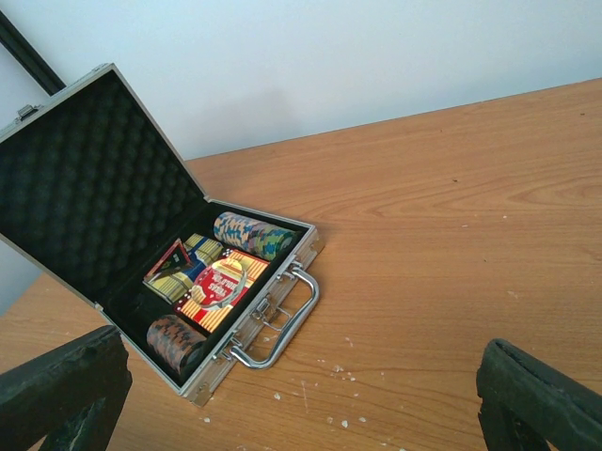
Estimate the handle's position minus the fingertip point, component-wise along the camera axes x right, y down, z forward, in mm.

(-12, 66, 247)

